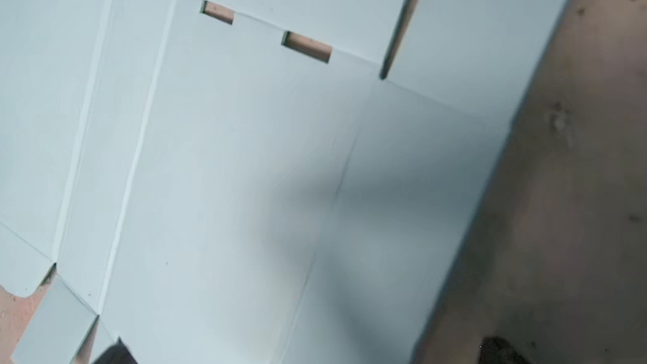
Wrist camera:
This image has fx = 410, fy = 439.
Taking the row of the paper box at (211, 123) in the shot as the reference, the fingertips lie below it.
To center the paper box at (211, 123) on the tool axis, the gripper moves 3.0 centimeters left and 2.0 centimeters up.
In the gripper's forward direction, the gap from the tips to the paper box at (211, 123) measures 7.4 centimeters.
